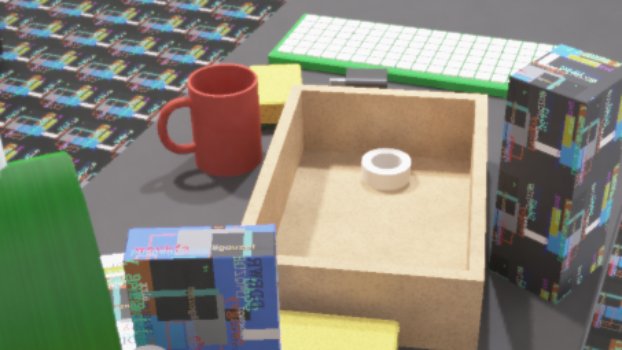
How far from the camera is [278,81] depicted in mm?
1127

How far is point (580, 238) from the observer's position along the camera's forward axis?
830 millimetres

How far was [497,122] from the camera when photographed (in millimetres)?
1107

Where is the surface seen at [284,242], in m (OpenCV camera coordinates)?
(-0.024, 0.063, 0.923)

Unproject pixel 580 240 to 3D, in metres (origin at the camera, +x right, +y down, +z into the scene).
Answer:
(0.225, 0.055, 0.832)

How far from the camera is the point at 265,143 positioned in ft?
3.54

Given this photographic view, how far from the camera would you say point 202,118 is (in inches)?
39.19

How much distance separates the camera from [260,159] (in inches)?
41.09

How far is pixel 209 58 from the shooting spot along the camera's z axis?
9.684ft

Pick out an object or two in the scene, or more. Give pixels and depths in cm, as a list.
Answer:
- box (213, 324): 65.1 cm
- mug (220, 120): 98.9 cm

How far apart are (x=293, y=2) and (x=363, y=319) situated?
724 millimetres

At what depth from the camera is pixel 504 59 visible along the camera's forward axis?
1200mm
